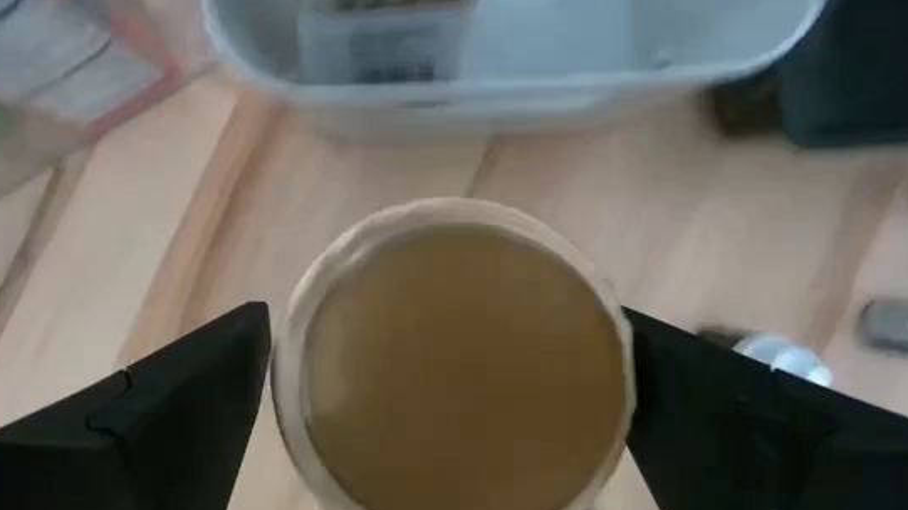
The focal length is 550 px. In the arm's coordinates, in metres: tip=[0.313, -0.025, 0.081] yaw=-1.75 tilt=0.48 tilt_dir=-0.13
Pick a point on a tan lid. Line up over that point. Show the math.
Tan lid: at (454, 359)
Going straight down, the gripper lands at: (434, 331)
Offset right in the image ~ 0.002 m
Offset up in the image ~ -0.004 m
Image right, in the arm's axes = (cos(yaw), sin(yaw)) = (cos(-1.75), sin(-1.75)) = (-0.178, -0.984)
Image up, in the arm's axes = (-sin(yaw), cos(yaw)) = (0.984, -0.178)
Move = offset right * image right + offset up * image up = 0.002 * (-0.178, -0.984) + (-0.004) * (0.984, -0.178) = (-0.004, -0.001) m
New position = tip + move = (0.313, -0.025) + (-0.004, -0.001) = (0.309, -0.026) m
Length of the move = sqrt((-0.004)**2 + (-0.001)**2) = 0.004 m
Lined up before moving (within 0.02 m)? 0.004 < 0.02, so yes
